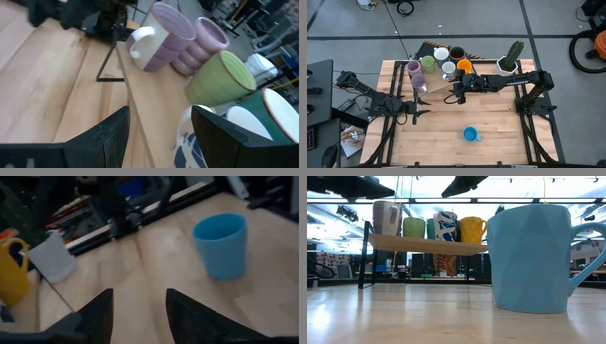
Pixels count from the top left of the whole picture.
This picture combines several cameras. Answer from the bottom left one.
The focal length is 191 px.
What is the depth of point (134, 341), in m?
0.336
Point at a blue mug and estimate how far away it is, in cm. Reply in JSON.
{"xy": [220, 245], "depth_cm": 30.4}
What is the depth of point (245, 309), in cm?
29.5
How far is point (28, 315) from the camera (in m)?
0.267
